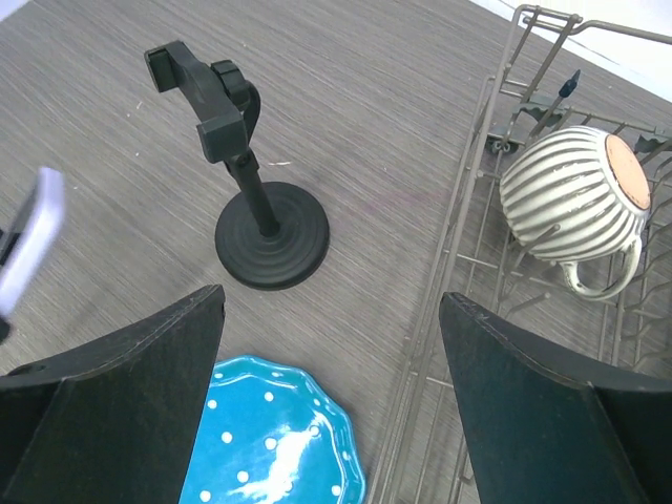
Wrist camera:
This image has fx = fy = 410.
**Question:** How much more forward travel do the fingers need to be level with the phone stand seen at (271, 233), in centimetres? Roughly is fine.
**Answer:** That'd be 18 cm.

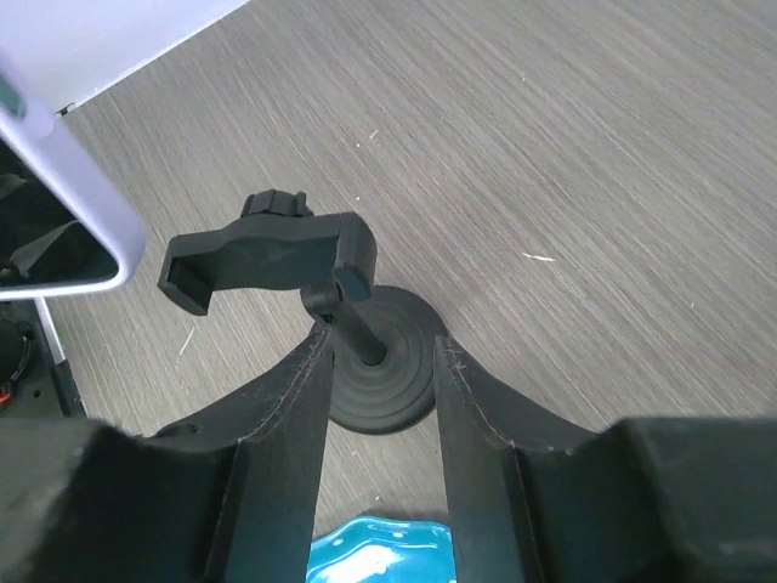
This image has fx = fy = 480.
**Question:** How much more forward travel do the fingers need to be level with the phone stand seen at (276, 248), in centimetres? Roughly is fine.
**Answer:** That'd be 3 cm.

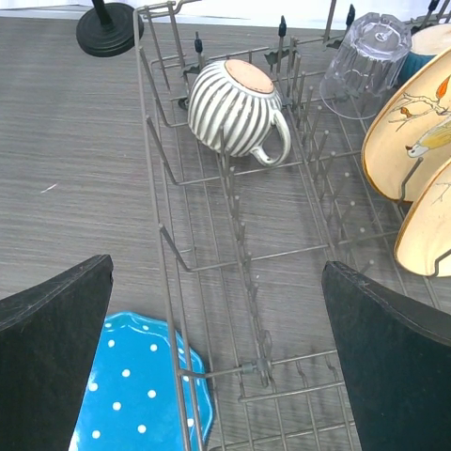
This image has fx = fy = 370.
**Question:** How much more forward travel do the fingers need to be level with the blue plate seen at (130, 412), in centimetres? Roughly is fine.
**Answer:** That'd be 1 cm.

